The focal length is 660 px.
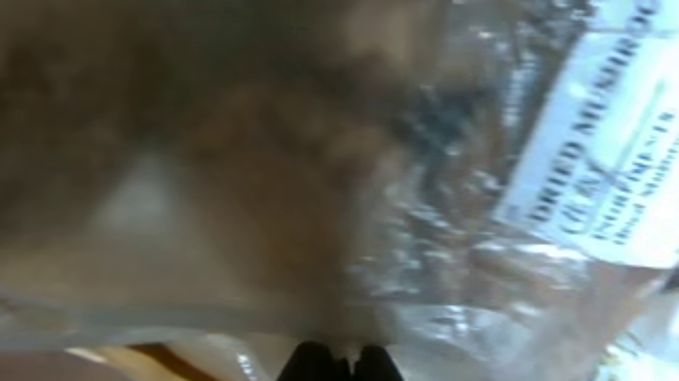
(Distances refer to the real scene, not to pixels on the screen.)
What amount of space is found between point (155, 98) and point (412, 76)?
0.139 feet

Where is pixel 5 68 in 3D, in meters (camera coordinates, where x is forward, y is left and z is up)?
(0.105, 0.054, 0.020)

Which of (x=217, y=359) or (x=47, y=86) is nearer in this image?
(x=47, y=86)

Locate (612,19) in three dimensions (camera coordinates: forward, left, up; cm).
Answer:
(10.0, -4.2, 2.6)

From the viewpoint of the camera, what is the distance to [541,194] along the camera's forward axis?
0.113m

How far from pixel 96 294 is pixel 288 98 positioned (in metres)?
0.052

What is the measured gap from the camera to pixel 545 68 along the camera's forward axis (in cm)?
10.5

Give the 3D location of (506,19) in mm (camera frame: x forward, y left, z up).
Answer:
(102, -26, 27)

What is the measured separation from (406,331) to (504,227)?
2.7cm

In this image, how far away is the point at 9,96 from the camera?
0.107 m

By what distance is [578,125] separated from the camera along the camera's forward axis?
0.352ft

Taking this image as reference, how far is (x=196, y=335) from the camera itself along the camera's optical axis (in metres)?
0.127

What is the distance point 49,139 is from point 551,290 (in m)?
0.092

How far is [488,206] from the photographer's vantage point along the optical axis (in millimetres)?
115

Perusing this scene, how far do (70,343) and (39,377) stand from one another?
0.052 ft

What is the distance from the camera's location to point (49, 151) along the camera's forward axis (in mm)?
112

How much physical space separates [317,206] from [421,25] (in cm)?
3.6

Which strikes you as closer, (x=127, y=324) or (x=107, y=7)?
(x=107, y=7)

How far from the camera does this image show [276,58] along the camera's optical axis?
106 mm

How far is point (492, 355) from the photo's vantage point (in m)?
0.127
